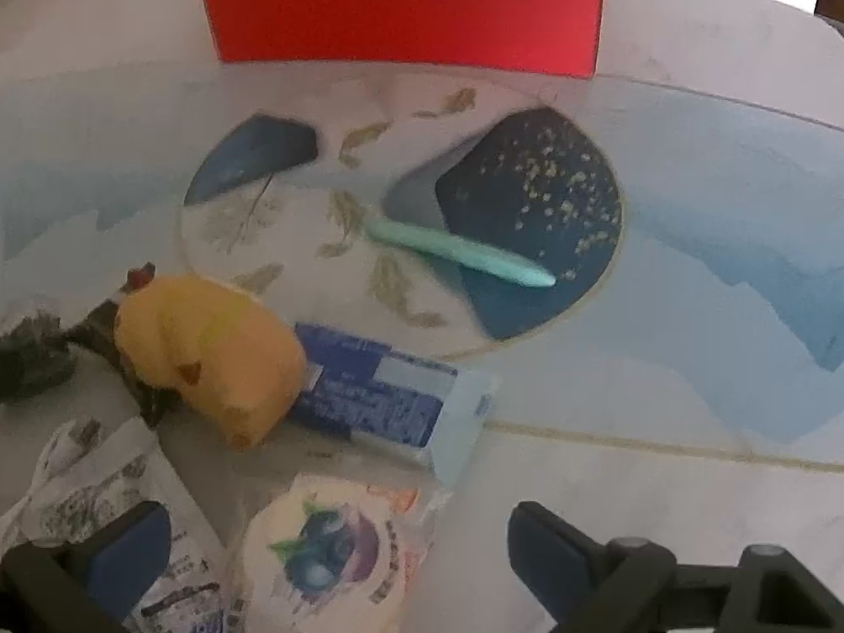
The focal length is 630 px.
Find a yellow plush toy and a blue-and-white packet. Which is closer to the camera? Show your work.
Yellow plush toy: at (210, 358), depth ≈ 20.3 cm
Blue-and-white packet: at (387, 396), depth ≈ 23.4 cm
Comparison: 20.3 < 23.4
Closer: yellow plush toy
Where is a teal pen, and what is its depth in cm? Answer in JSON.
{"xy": [458, 249], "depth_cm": 28.4}
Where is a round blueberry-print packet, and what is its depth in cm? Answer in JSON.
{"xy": [332, 560], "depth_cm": 17.5}
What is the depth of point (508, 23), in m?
0.359
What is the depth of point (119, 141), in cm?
39.3
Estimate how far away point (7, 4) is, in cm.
68.3
